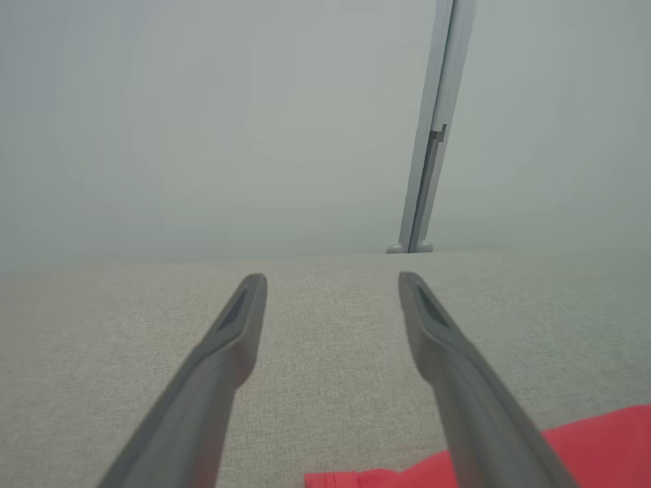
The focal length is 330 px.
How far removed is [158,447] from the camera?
0.053 m

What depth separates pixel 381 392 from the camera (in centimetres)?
23.1

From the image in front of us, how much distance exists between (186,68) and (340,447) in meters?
0.553

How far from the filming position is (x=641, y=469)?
0.163 meters

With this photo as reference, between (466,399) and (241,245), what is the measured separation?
63.4cm

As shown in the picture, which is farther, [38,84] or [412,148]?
[412,148]

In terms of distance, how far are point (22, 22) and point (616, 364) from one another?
787 mm

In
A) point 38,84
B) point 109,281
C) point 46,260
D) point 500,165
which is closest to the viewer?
point 109,281

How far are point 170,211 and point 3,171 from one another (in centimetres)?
24.8

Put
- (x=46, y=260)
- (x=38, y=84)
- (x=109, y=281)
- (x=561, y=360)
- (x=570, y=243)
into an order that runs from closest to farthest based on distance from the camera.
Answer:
1. (x=561, y=360)
2. (x=109, y=281)
3. (x=38, y=84)
4. (x=46, y=260)
5. (x=570, y=243)

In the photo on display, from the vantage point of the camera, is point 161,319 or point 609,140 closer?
point 161,319

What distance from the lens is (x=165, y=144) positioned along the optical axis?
0.559m

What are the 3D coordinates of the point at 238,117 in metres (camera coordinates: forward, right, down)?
(0.566, -0.144, -0.210)

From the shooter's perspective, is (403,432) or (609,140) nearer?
(403,432)

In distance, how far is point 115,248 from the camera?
24.19 inches

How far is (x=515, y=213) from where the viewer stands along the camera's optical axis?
76.4 centimetres

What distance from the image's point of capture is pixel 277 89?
22.08 inches

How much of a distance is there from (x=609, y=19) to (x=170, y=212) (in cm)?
90.5

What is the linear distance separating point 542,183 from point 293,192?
563 mm

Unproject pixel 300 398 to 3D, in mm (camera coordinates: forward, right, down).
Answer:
(228, -18, 109)

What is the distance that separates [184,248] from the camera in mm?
641

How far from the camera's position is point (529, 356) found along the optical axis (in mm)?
263

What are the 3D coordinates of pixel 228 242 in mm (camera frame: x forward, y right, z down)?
(656, -189, -3)
